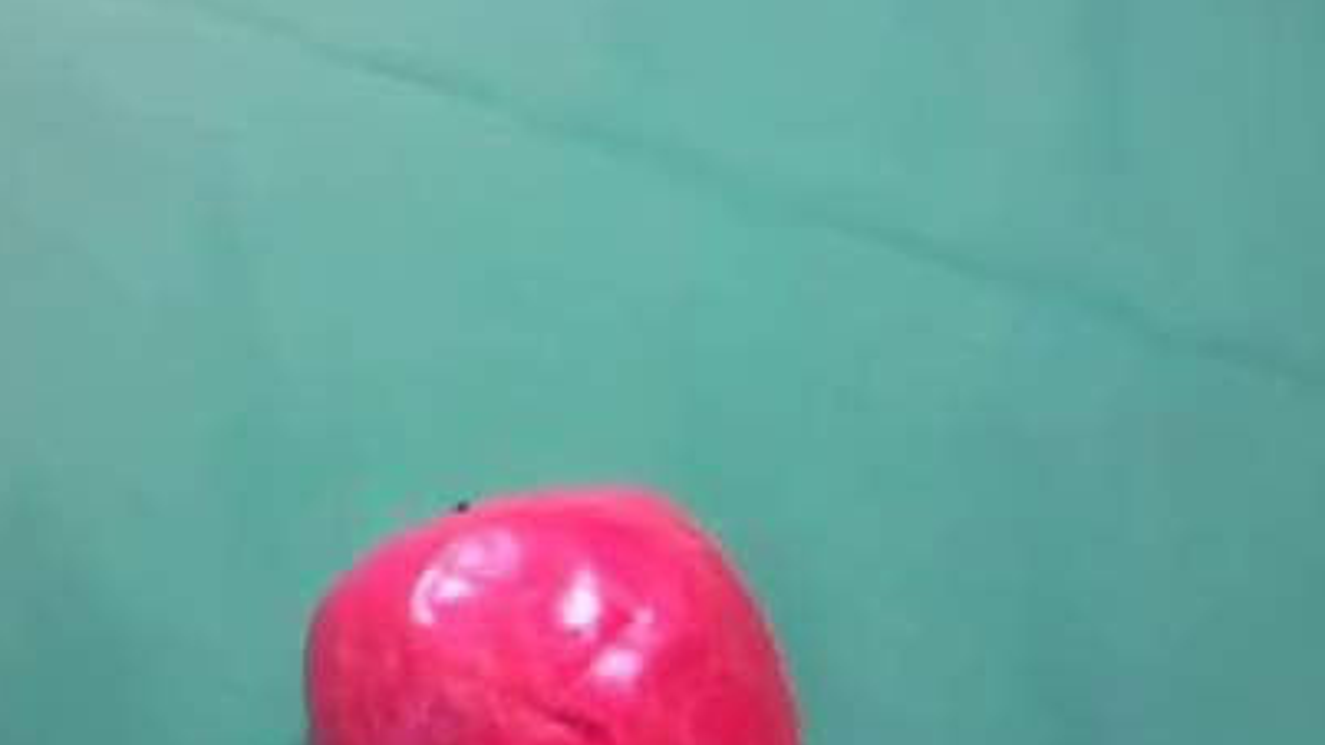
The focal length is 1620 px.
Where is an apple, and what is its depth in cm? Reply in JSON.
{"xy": [552, 703], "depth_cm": 21.8}
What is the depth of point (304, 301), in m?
0.339
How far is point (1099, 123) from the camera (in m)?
0.326
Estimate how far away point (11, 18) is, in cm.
38.2
